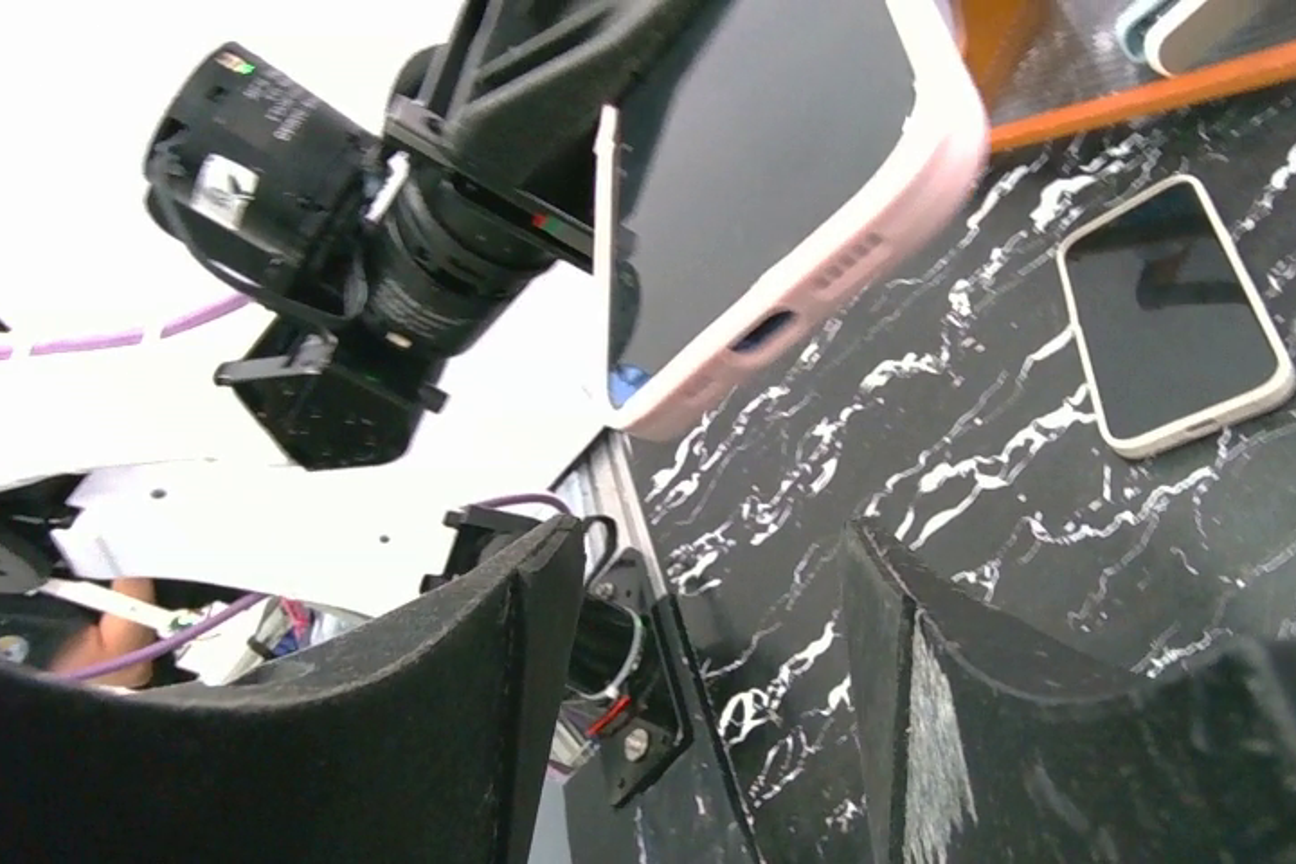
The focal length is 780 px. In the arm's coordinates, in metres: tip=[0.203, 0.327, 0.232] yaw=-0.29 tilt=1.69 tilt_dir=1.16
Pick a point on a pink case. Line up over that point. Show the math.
Pink case: pixel (891, 216)
Going straight down, the gripper lands at: (1184, 853)
Gap right in the image ≈ 0.067 m (as if seen from straight overhead; perspective puts the point's pixel left of the landing spot)
Gap up in the image ≈ -0.017 m (as if seen from straight overhead; perspective puts the point's pixel above the landing spot)
Image right, in the arm's axes = (cos(yaw), sin(yaw)) = (cos(-0.29), sin(-0.29)) = (0.958, -0.286)
Image up, in the arm's axes = (-sin(yaw), cos(yaw)) = (0.286, 0.958)
Move = gap right × image right + gap up × image up = 0.067 × (0.958, -0.286) + (-0.017) × (0.286, 0.958) = (0.059, -0.035) m
Target = tip + move = (0.203, 0.327) + (0.059, -0.035) = (0.262, 0.292) m
Distance to move = √(0.059² + (-0.035)²) = 0.069 m
Lined up already (within 0.02 m)? 0.069 ≥ 0.02, so no
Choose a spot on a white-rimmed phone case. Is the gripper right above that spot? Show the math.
White-rimmed phone case: pixel (1269, 395)
Going straight down, the gripper lands at: (1184, 853)
Gap right in the image ≈ 0.103 m
Gap up in the image ≈ 0.135 m
Image right, in the arm's axes = (cos(yaw), sin(yaw)) = (cos(-0.29), sin(-0.29)) = (0.958, -0.286)
Image up, in the arm's axes = (-sin(yaw), cos(yaw)) = (0.286, 0.958)
Move = gap right × image right + gap up × image up = 0.103 × (0.958, -0.286) + 0.135 × (0.286, 0.958) = (0.137, 0.100) m
Target = tip + move = (0.203, 0.327) + (0.137, 0.100) = (0.340, 0.427) m
Distance to move = √(0.137² + 0.100²) = 0.170 m
Lined up (within 0.02 m)? 0.170 ≥ 0.02, so no
